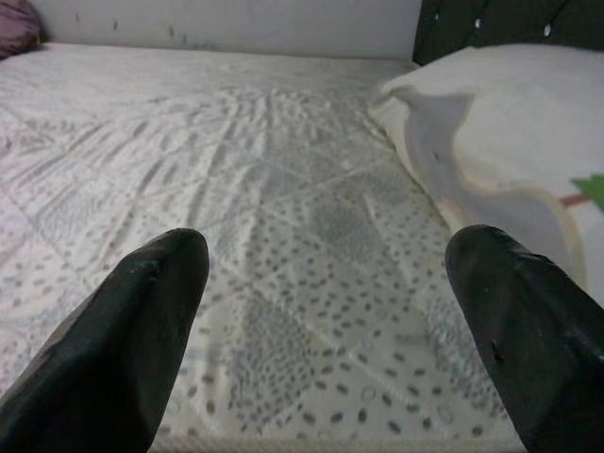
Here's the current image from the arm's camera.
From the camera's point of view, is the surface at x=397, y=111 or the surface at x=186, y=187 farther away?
the surface at x=397, y=111
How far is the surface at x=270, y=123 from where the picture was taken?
71.2 cm
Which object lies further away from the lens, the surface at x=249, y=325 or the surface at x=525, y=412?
the surface at x=249, y=325
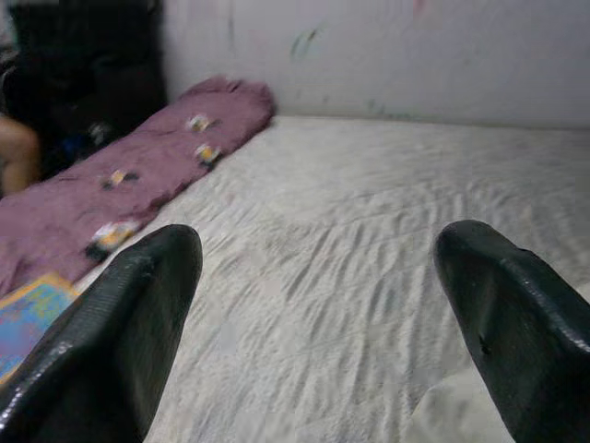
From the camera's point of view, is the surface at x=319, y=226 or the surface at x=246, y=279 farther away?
the surface at x=319, y=226
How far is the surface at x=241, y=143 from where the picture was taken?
128.8 cm
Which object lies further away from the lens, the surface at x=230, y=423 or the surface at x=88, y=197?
the surface at x=88, y=197
